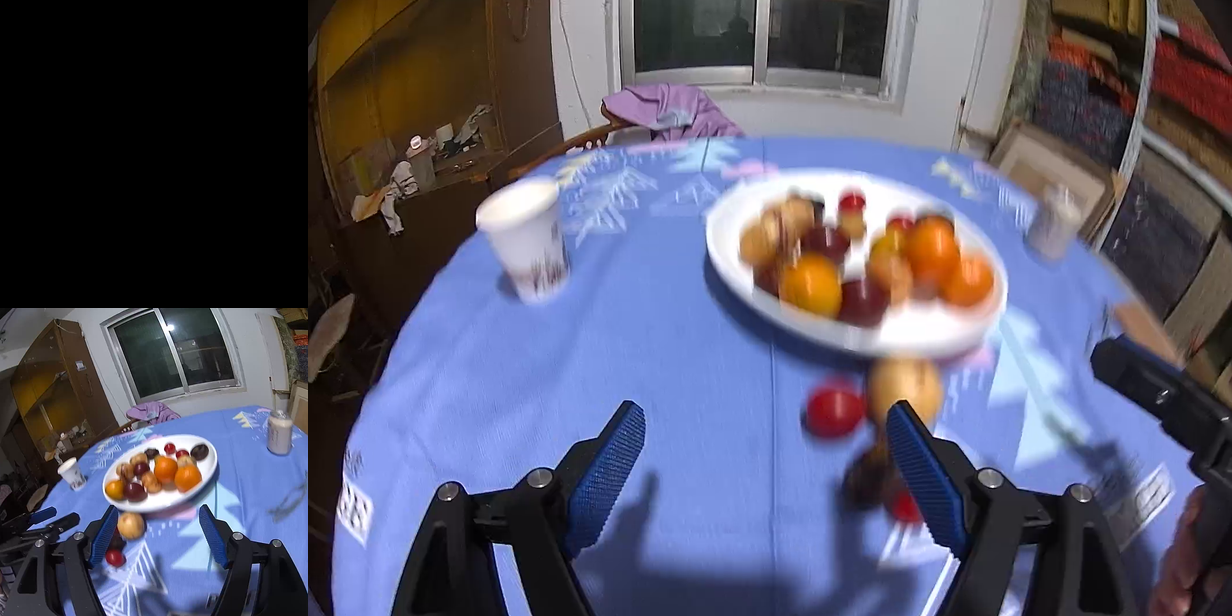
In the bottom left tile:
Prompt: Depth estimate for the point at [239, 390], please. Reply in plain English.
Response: The depth is 1081 mm.

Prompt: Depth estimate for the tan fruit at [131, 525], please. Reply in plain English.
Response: The depth is 200 mm.

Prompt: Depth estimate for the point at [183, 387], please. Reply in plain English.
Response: The depth is 1308 mm.

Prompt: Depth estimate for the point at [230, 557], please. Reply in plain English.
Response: The depth is 57 mm.

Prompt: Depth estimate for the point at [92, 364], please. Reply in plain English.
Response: The depth is 1184 mm.

